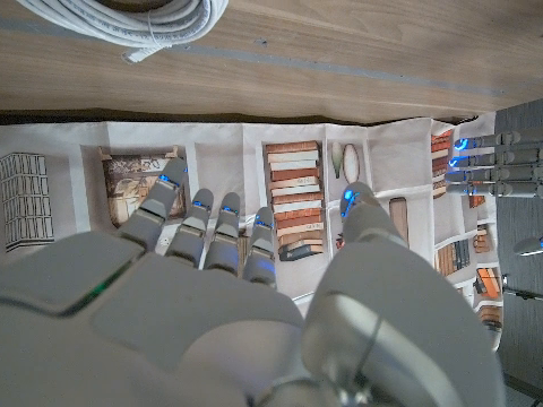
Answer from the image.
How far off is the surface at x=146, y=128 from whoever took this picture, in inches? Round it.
18 inches

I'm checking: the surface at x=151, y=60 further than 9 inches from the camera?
yep

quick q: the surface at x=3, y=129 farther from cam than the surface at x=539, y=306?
nope

